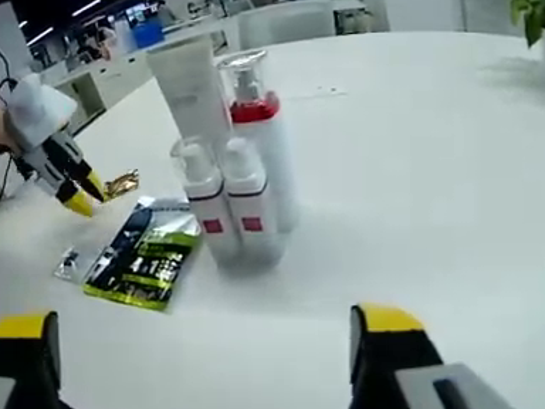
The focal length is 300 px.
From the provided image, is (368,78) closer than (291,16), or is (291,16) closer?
(368,78)

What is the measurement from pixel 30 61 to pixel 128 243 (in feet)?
15.885

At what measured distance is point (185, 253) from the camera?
29.2 cm

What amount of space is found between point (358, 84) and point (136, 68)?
2602 millimetres

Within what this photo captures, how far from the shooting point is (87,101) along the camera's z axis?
3193 millimetres

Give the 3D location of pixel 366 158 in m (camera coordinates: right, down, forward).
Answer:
(0.123, -0.056, 0.368)

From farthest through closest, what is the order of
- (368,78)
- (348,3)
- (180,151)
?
(348,3) > (368,78) > (180,151)

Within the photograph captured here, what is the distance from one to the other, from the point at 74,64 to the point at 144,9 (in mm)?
2109

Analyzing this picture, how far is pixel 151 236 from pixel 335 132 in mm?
294

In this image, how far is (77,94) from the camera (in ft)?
10.089

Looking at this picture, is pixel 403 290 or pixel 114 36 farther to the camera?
pixel 114 36

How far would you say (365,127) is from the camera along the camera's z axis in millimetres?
428

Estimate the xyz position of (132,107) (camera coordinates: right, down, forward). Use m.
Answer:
(-0.409, -0.291, 0.784)

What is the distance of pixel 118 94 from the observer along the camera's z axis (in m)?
2.650

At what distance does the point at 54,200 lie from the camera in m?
0.440

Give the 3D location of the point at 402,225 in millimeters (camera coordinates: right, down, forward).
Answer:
(129, 22, 274)

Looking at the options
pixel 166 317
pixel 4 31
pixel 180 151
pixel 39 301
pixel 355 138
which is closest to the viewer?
pixel 180 151

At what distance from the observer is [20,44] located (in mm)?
2805

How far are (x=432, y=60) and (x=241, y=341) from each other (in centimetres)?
75.6

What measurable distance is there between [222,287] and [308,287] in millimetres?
76

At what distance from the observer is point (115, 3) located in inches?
154.86

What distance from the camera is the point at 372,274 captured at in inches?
9.44

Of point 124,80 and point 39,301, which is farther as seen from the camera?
point 124,80
